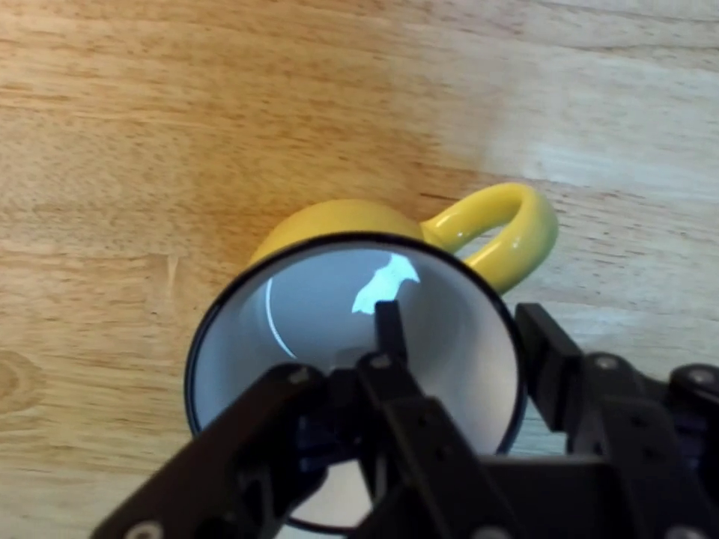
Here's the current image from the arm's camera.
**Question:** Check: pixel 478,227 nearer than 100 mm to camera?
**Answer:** No.

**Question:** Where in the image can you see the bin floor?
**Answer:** I don't see any bin floor in this image.

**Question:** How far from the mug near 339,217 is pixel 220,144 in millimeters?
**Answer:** They're about 62 mm apart.

